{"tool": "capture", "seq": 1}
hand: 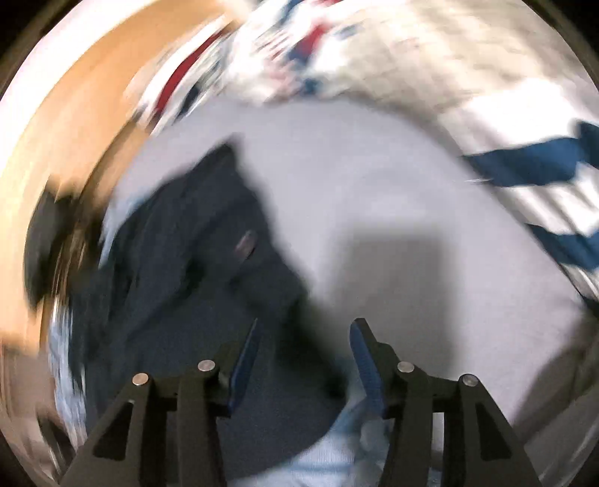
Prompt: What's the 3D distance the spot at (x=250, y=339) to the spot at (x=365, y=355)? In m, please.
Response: 0.05

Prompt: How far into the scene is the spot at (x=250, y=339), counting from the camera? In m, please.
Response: 0.10

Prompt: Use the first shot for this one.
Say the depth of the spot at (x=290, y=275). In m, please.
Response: 0.17

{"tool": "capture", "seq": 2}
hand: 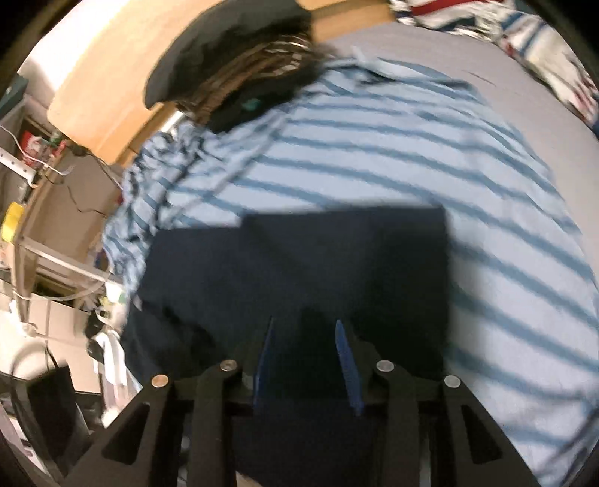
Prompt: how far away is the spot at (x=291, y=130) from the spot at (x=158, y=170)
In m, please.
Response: 0.27

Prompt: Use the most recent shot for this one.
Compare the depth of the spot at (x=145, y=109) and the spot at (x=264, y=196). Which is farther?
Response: spot at (x=145, y=109)

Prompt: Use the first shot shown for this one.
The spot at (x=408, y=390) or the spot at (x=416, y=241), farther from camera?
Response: spot at (x=416, y=241)

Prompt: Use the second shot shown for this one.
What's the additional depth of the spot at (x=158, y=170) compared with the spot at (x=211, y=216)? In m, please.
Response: 0.06

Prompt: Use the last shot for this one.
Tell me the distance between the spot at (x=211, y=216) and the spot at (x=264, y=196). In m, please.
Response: 0.09

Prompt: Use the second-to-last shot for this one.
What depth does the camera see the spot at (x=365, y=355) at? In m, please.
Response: 0.09

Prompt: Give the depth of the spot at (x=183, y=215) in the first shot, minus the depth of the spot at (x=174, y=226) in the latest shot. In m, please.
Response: -0.10

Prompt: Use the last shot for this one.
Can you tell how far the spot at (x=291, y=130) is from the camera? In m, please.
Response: 0.29

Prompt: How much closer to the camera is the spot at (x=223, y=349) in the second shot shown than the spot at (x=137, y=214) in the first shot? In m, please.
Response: 0.11

